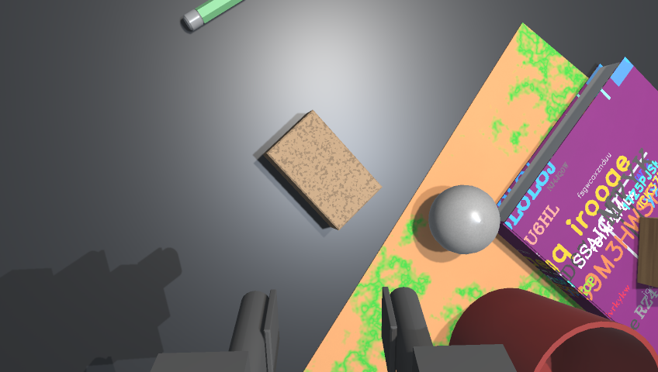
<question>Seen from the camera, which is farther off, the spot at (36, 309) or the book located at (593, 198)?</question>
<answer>The book located at (593, 198).</answer>
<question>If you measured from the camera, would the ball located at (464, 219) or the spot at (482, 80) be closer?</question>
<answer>The ball located at (464, 219).</answer>
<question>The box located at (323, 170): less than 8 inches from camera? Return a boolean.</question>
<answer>False</answer>
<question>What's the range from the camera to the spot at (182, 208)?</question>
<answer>About 31.1 centimeters.</answer>
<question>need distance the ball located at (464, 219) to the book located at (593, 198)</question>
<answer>About 10.4 centimeters.</answer>
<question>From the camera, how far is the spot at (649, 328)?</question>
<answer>About 36.2 centimeters.</answer>
